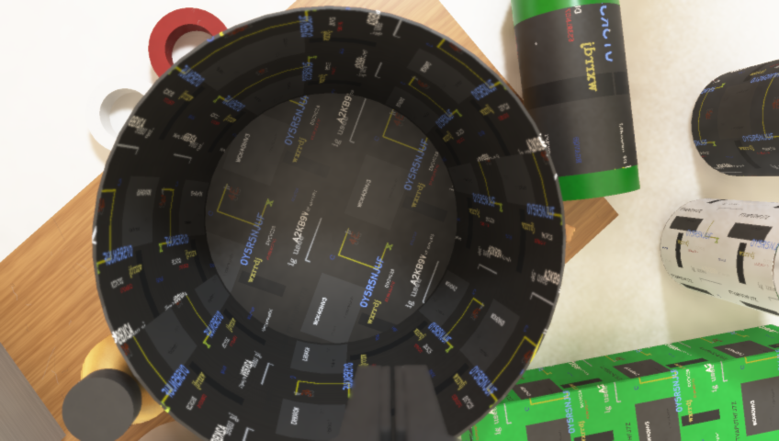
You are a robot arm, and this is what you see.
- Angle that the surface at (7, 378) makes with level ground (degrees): 90
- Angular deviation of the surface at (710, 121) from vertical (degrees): 0
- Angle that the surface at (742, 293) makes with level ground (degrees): 90
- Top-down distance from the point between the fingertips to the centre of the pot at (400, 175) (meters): 0.024
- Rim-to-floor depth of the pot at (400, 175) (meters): 0.161
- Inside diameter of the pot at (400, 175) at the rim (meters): 0.193
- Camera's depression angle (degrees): 83
